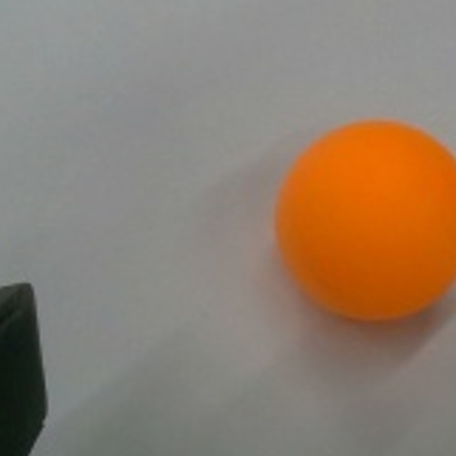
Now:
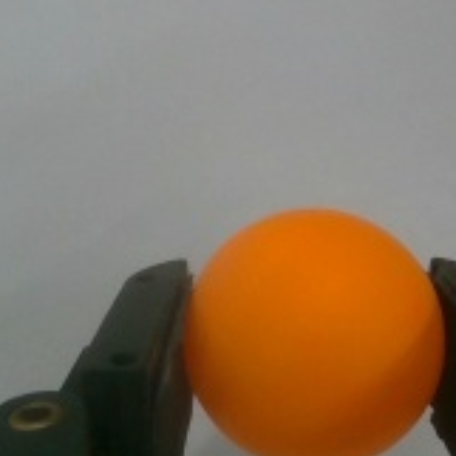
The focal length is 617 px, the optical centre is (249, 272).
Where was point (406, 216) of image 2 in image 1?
out of view
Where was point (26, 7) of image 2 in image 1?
out of view
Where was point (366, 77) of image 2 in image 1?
out of view
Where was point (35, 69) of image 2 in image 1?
out of view
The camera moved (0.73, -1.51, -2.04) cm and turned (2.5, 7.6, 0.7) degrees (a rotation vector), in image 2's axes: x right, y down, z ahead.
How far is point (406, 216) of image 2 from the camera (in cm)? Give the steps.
Match in image 1: out of view, so can't triangulate
Depth by eye ≈ 20.1 cm
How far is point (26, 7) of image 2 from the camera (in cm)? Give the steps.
Match in image 1: out of view, so can't triangulate
Depth by eye ≈ 21.3 cm
